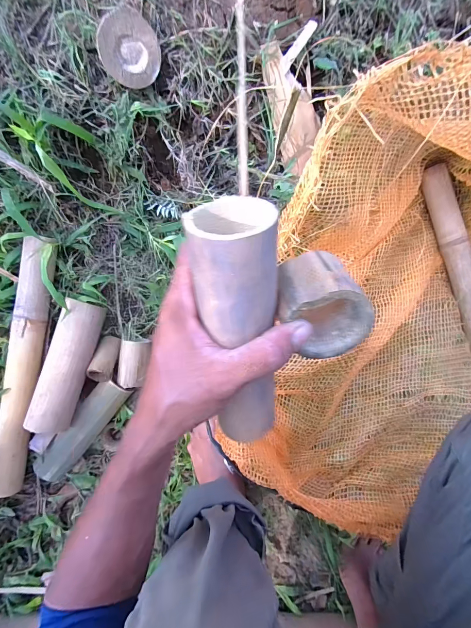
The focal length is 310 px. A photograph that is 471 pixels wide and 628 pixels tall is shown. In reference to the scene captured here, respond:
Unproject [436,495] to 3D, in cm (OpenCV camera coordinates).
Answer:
(24.3, 21.9, 37.9)

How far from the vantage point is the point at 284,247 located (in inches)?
16.60

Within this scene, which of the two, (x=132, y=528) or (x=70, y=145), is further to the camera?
(x=70, y=145)

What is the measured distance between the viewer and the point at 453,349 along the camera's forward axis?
0.514 metres

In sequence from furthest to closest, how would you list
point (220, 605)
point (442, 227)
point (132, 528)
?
point (442, 227)
point (132, 528)
point (220, 605)

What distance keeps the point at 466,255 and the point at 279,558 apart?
0.637 metres

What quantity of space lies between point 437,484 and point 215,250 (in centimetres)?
40.9

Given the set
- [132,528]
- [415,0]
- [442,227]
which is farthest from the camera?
[442,227]

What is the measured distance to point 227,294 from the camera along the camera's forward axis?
0.614 feet

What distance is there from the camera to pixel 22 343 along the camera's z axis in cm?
48.2

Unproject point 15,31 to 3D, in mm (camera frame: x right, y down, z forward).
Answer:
(-259, -333, 365)

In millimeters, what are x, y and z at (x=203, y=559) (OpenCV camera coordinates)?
(-24, 186, 241)

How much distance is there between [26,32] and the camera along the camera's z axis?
0.366 m

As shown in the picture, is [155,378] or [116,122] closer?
[155,378]

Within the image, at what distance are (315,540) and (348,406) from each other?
0.263 metres

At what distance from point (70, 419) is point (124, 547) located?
11.78 inches

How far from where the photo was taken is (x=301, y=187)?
1.234 ft

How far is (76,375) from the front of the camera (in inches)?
19.47

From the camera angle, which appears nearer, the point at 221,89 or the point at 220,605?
the point at 220,605

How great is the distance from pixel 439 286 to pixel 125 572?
0.588m

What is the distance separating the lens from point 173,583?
217mm

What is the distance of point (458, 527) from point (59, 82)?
2.227 feet

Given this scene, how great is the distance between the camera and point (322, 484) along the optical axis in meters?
0.538
